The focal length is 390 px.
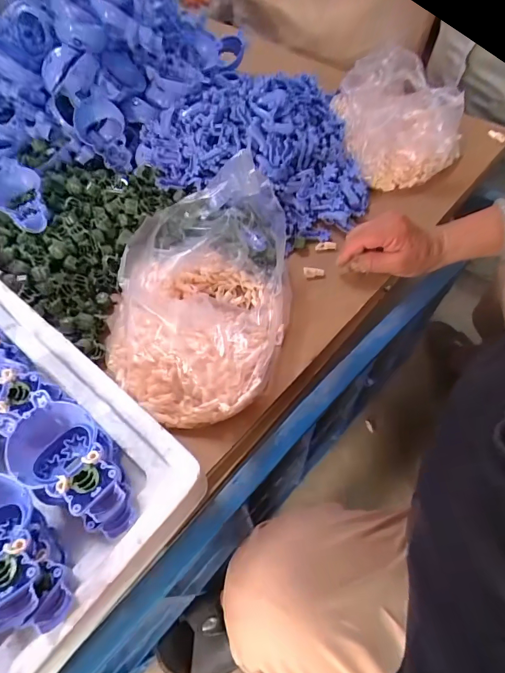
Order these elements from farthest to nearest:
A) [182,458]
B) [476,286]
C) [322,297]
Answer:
[476,286]
[322,297]
[182,458]

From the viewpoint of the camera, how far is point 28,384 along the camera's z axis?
30.4cm

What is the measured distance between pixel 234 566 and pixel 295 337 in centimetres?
22.1

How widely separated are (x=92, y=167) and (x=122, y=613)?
0.490 metres

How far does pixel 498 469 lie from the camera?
234 mm

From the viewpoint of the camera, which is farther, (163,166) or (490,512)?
(163,166)

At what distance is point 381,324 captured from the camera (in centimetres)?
44.2

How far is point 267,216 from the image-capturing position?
462mm

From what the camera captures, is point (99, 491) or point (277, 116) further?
point (277, 116)

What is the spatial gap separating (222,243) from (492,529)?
339 mm

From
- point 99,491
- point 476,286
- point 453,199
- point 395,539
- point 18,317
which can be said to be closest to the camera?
point 99,491

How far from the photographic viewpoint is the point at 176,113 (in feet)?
1.642

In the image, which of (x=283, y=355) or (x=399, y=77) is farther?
(x=399, y=77)

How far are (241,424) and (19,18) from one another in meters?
0.588

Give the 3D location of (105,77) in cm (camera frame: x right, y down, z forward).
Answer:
(-18.6, -32.9, 49.9)

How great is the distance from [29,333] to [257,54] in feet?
2.354

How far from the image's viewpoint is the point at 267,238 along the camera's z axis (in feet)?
1.505

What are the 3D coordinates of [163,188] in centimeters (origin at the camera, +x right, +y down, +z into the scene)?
(-10.8, -18.0, 47.9)

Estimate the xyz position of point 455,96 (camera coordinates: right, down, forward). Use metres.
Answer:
(0.236, -0.280, 0.459)

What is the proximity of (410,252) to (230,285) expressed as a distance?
19.8 centimetres

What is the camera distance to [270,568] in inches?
11.92

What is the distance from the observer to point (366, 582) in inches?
11.92

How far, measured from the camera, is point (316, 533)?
12.84 inches
